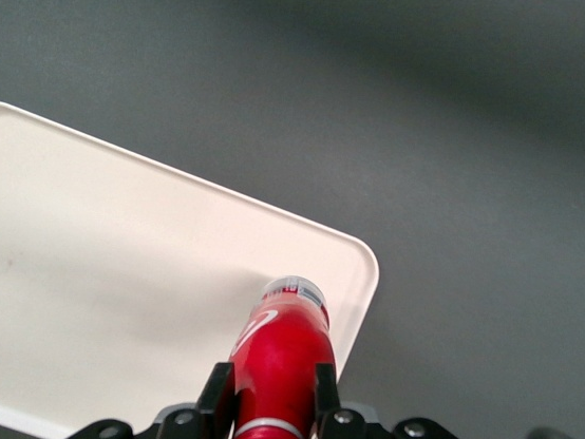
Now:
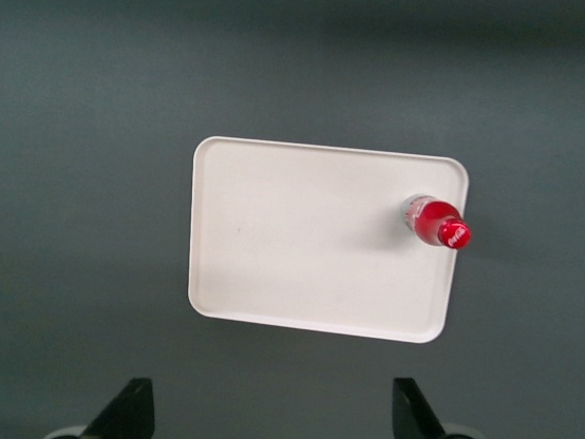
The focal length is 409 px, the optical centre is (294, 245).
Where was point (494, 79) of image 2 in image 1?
[445, 147]
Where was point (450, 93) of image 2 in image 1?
[382, 147]
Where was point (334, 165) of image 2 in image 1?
[188, 202]
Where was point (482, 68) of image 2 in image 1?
[432, 126]
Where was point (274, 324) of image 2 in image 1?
[30, 429]
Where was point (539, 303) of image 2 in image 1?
out of view
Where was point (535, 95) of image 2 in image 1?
[492, 185]
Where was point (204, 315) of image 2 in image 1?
out of view
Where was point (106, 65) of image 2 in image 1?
out of view
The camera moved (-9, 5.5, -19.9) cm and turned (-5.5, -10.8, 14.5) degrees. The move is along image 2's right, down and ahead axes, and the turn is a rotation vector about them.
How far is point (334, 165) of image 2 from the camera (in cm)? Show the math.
Same point in image 1: (188, 202)
Lens distortion: small
Without the rotation = (188, 202) rotated by (5.5, 10.8, -14.5) degrees = (254, 182)
Parallax in x = 254 − 334 = -80 px
Pixels from centre = 254 − 294 = -40 px
Depth = (focal length × move right − pixels from centre × move ahead) ÷ parallax = (409 × (-9) − (-40) × (-19.9)) ÷ (-80) = (-3681 − 796) ÷ (-80) = -4477 ÷ (-80) = 56.0 cm
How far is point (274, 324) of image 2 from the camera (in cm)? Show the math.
Same point in image 1: (30, 429)
Lens distortion: small
Without the rotation = (30, 429) rotated by (5.5, 10.8, -14.5) degrees = (177, 414)
Parallax in x = 177 − 274 = -97 px
Pixels from centre = 177 − 294 = -117 px
Depth = (focal length × move right − pixels from centre × move ahead) ÷ parallax = (409 × (-9) − (-117) × (-19.9)) ÷ (-97) = (-3681 − 2328.3) ÷ (-97) = -6009.3 ÷ (-97) = 62.0 cm
